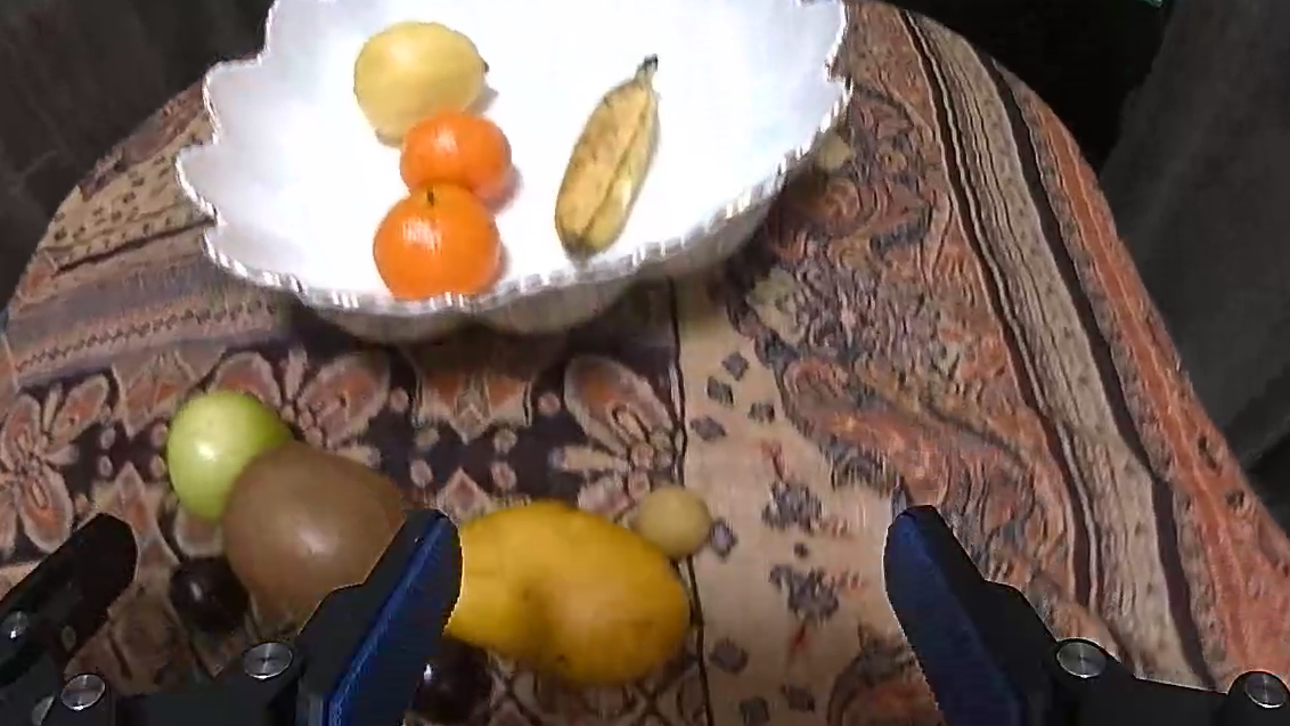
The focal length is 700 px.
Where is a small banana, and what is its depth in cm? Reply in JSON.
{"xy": [606, 168], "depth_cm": 26.2}
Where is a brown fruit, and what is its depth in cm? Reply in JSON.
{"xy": [309, 518], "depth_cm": 16.6}
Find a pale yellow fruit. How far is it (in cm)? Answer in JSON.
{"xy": [417, 70], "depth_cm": 28.3}
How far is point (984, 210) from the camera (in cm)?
28.5
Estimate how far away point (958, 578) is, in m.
0.089
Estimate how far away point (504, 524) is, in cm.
18.5
